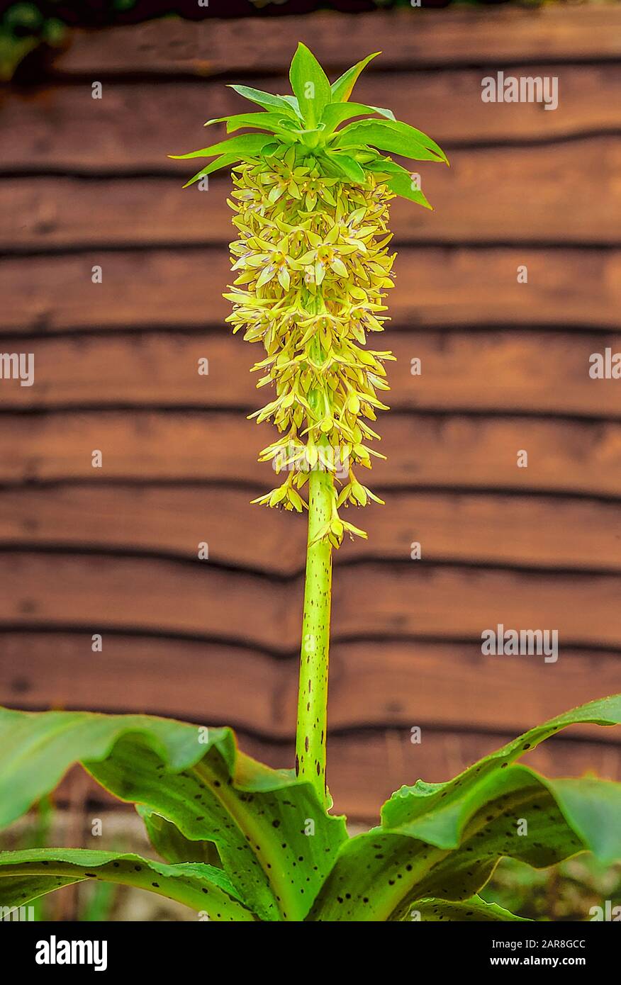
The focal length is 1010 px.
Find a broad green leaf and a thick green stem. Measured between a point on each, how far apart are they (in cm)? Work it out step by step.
Broad green leaf: pixel (461, 911), depth: about 56.0 cm
Thick green stem: pixel (317, 638), depth: about 53.1 cm
Gap in the image plane: about 17.6 cm
Depth gap = 56.0 - 53.1 = 2.9 cm
Distance = sqrt(gap in the image plane^2 + depth gap^2) = sqrt(17.6^2 + 2.9^2) = 17.8 cm
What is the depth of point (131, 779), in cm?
49.8
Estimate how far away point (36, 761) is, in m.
0.432
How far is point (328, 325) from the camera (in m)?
0.530
